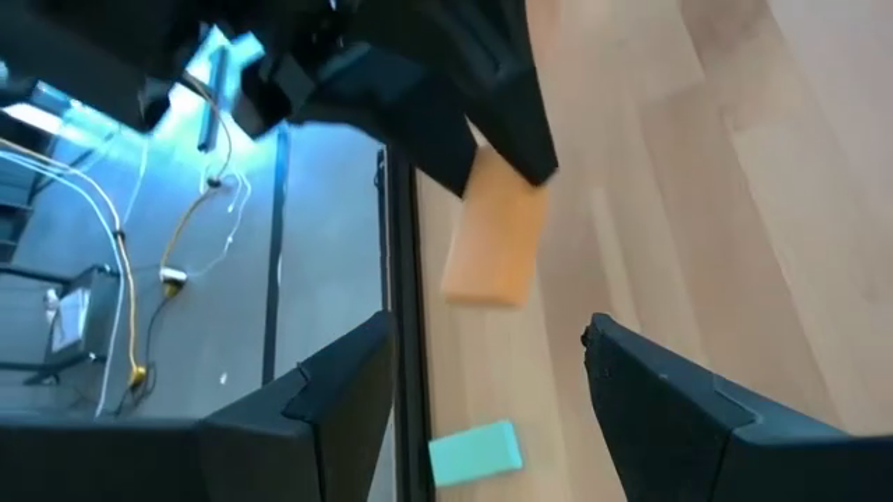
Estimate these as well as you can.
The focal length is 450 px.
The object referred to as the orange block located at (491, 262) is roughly 5 cm long.
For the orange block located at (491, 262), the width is 3 cm.
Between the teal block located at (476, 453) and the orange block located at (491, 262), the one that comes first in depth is the orange block.
